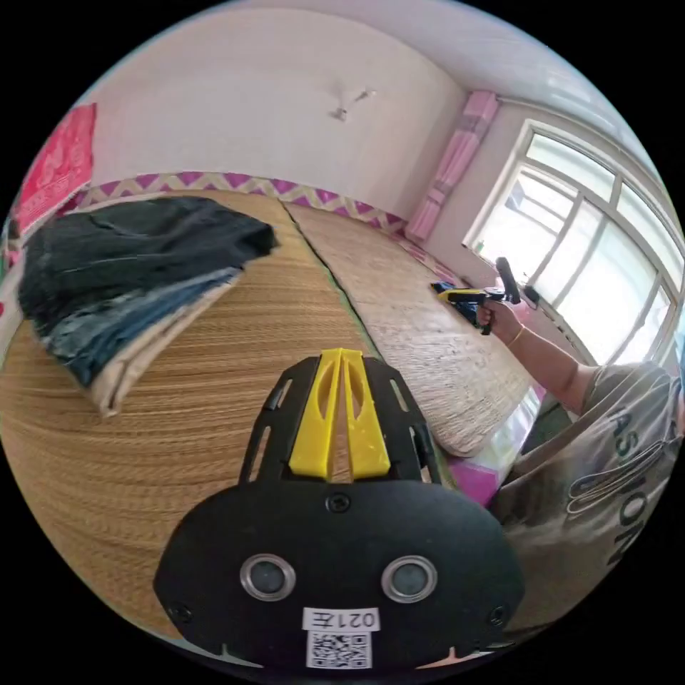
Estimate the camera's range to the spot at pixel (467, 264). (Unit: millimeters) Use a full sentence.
Seen from the camera, the spot at pixel (467, 264) lies at a depth of 1584 mm.
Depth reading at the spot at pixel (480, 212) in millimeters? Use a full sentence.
The spot at pixel (480, 212) has a depth from the camera of 1366 mm.
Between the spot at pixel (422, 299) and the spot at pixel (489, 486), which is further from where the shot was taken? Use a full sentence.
Checking the spot at pixel (489, 486) against the spot at pixel (422, 299), the farther from the camera turns out to be the spot at pixel (422, 299).
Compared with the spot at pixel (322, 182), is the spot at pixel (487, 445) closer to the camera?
yes
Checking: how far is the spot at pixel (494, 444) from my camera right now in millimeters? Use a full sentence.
Looking through the camera, the spot at pixel (494, 444) is about 323 mm away.
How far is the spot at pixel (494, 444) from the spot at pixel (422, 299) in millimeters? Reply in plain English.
Straight-line distance, the spot at pixel (494, 444) to the spot at pixel (422, 299): 561 mm.
